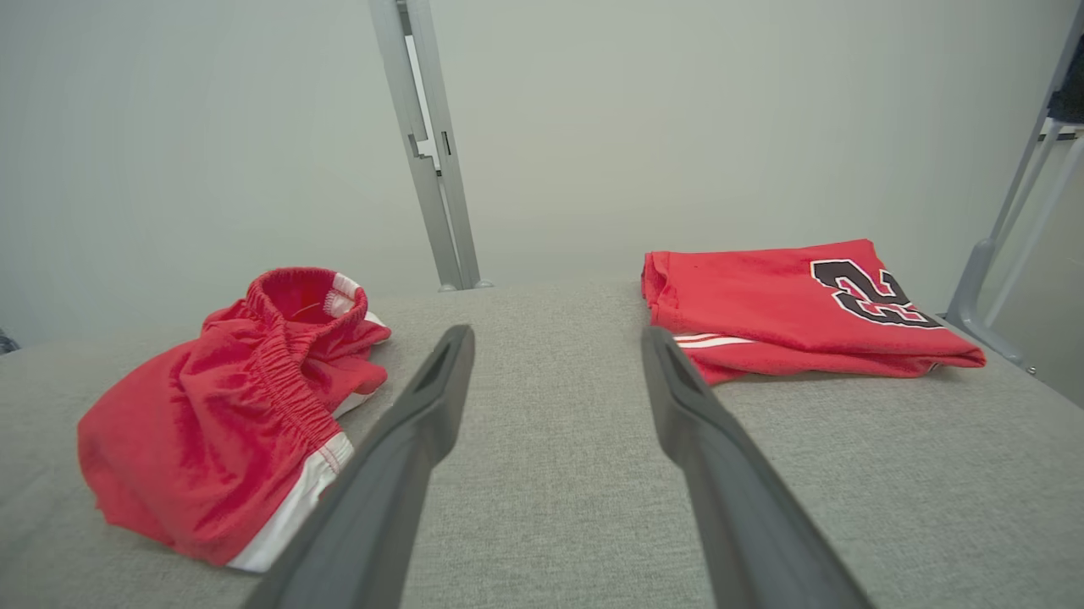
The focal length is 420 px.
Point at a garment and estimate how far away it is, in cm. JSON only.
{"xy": [229, 405], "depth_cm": 21.5}
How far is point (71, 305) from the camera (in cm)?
78.7
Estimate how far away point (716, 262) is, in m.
0.41
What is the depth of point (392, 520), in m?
0.07
